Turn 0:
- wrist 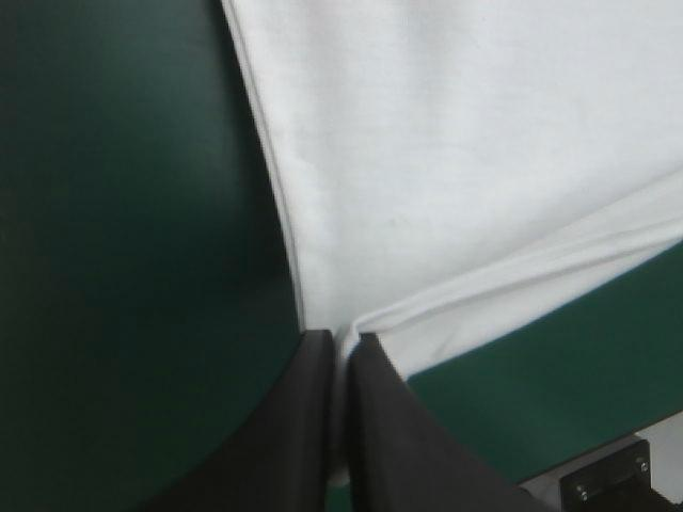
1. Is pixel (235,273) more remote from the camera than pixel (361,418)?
Yes.
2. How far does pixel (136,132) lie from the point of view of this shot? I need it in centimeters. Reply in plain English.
The depth of pixel (136,132) is 15.4 cm.
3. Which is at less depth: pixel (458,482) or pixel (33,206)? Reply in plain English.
In this photo, of pixel (458,482) and pixel (33,206), the one closer to the camera is pixel (458,482).
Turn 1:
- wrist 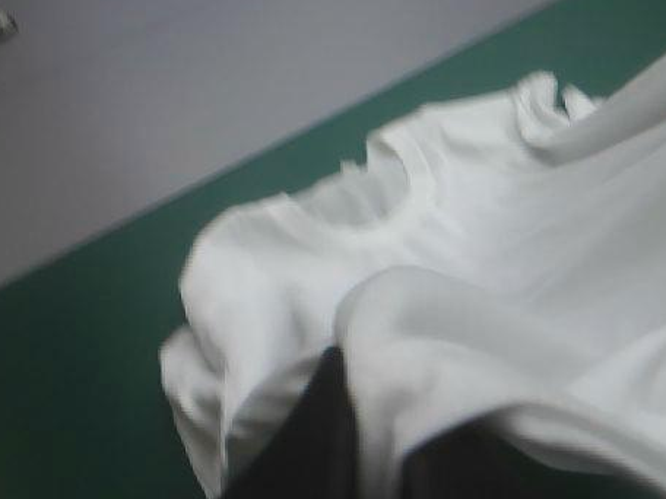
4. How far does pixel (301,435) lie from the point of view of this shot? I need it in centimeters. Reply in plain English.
Looking through the camera, pixel (301,435) is about 8.9 cm away.
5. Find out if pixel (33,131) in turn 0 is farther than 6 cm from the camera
Yes.
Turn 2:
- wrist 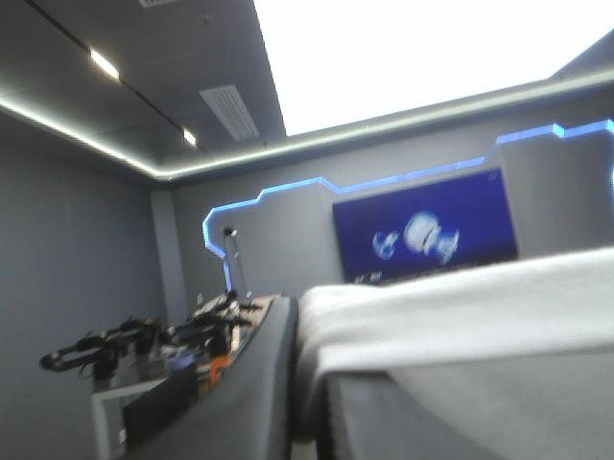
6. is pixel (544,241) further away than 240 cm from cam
Yes.
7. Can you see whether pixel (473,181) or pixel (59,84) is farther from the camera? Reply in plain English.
Of pixel (473,181) and pixel (59,84), the one farther from the camera is pixel (473,181).
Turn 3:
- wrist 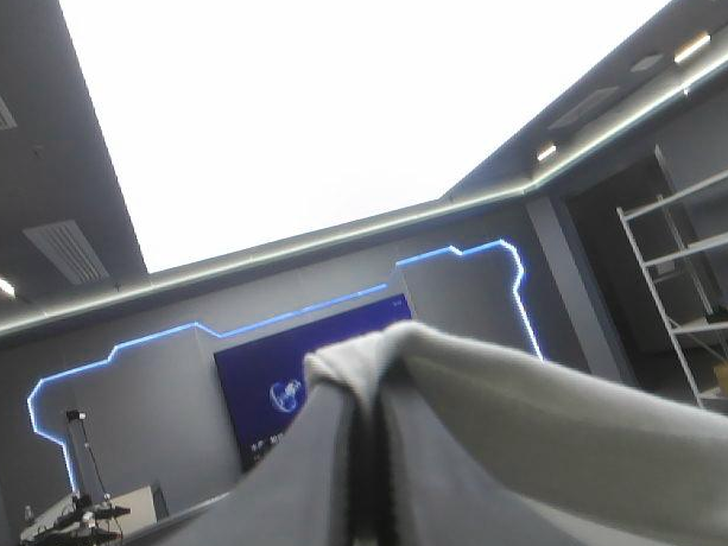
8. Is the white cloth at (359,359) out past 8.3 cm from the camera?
Yes.
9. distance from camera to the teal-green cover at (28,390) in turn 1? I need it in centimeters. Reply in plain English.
From the lens, the teal-green cover at (28,390) in turn 1 is about 63.5 cm away.
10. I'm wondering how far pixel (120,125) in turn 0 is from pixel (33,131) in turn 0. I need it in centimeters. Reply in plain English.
The estimated distance from pixel (120,125) in turn 0 to pixel (33,131) in turn 0 is 2.2 cm.
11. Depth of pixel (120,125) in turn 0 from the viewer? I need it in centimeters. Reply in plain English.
As far as I can tell, pixel (120,125) in turn 0 is 15.3 cm from the camera.
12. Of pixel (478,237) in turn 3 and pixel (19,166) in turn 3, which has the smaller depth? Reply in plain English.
Looking at pixel (478,237) in turn 3 and pixel (19,166) in turn 3, what sits nearer the lens is pixel (19,166) in turn 3.
